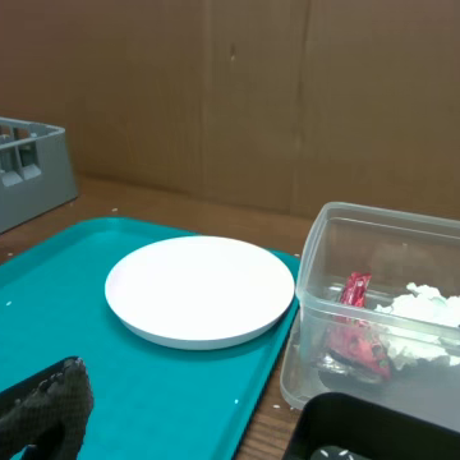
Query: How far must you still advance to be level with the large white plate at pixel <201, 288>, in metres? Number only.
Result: 0.296
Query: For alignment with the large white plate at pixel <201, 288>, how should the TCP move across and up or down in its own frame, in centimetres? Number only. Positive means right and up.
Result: [-9.1, -16.6]
